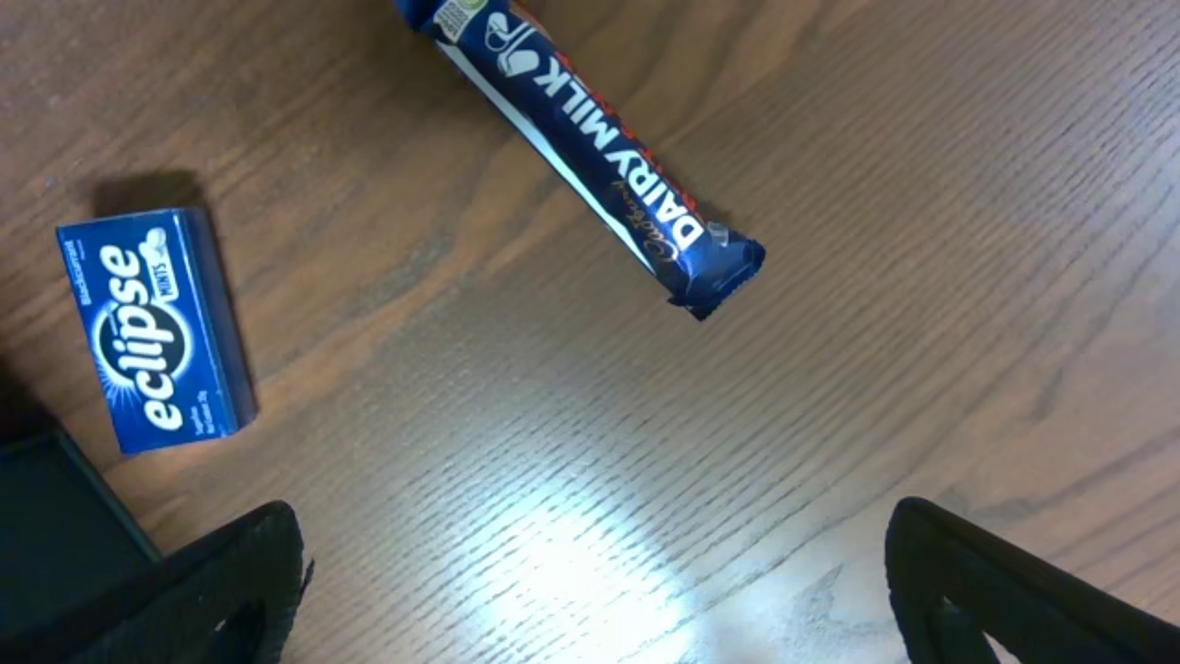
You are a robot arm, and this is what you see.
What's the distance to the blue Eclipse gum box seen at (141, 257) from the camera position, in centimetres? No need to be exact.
19 centimetres
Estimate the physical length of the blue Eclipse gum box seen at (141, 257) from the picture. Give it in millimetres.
75 millimetres
